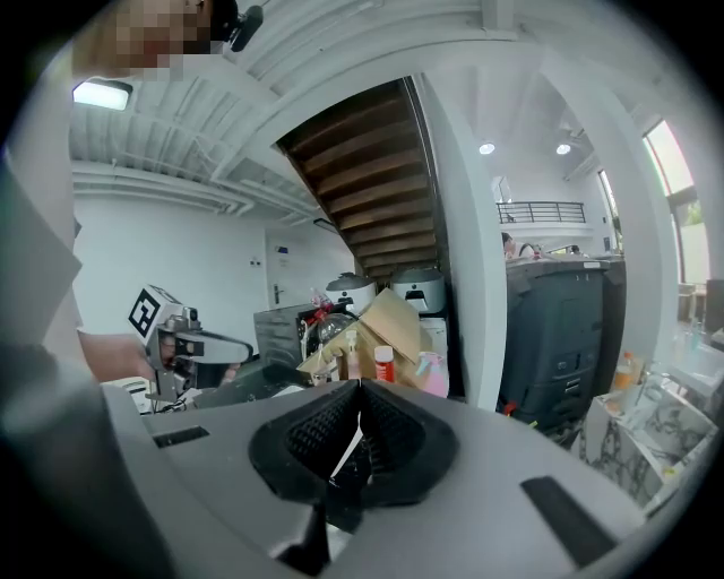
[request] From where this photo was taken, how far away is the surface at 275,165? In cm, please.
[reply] 151.5 centimeters
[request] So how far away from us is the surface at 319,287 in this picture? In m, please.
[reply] 3.797 meters
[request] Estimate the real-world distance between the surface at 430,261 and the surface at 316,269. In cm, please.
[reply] 243.0 centimeters
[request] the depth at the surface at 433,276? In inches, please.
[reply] 61.7 inches
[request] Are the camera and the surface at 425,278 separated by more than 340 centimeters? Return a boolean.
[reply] False
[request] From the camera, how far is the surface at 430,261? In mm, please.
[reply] 2522 millimeters
